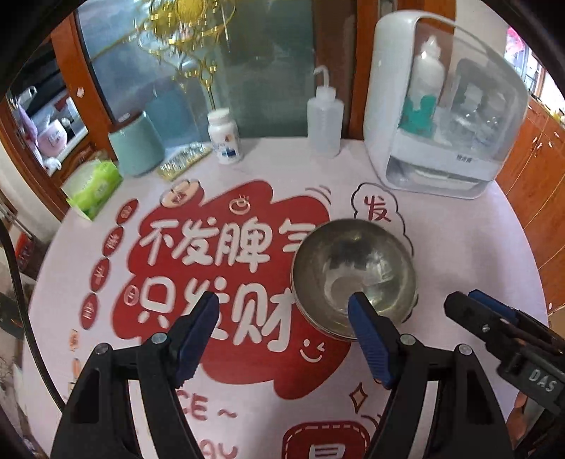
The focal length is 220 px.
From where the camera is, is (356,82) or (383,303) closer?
(383,303)

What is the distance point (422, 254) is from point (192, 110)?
1.734 ft

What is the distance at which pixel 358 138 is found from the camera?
0.41 meters

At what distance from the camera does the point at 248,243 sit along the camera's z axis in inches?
11.24

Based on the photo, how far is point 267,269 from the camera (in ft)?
0.86

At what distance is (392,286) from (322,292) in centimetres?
7.0

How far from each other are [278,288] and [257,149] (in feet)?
0.94

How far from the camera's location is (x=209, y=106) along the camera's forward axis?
395 mm

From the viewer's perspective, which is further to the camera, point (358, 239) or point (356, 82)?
point (356, 82)

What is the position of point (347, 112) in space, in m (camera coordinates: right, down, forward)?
(0.138, -0.266, 0.383)

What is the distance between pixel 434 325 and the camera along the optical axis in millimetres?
202

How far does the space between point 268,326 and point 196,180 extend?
0.934ft

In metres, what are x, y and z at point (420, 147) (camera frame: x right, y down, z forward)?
(0.182, -0.121, 0.222)

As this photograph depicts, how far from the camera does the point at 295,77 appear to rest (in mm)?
343

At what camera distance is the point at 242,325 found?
0.23 m

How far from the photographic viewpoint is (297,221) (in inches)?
11.79

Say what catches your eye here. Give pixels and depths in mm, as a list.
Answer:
- pink table mat [459, 247]: 253 mm

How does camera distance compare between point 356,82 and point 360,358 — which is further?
point 356,82
